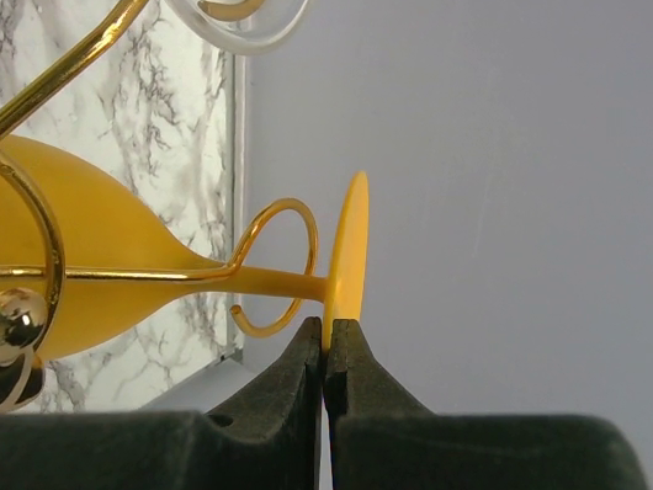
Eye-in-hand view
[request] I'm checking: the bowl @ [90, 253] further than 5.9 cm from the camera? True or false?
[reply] true
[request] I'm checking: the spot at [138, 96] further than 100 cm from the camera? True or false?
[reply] false
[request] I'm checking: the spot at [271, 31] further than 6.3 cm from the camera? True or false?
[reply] true
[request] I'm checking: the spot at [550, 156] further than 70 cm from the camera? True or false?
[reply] false
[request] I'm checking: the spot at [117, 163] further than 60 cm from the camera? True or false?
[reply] false
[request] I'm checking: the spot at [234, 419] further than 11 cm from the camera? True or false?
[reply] false
